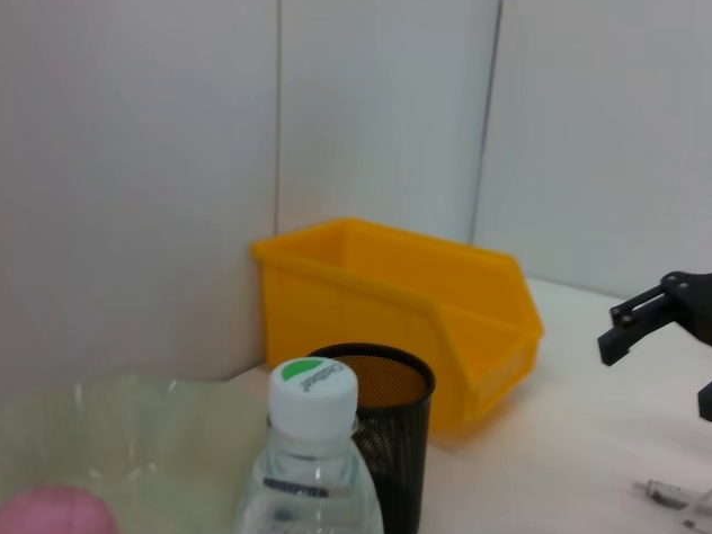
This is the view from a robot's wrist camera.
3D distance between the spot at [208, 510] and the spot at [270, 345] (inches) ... 8
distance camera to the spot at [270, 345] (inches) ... 24
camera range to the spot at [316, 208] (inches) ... 26
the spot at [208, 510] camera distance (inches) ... 17
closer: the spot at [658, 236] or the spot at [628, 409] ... spot at [628, 409]
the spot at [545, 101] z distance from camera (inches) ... 34
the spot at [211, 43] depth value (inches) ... 20
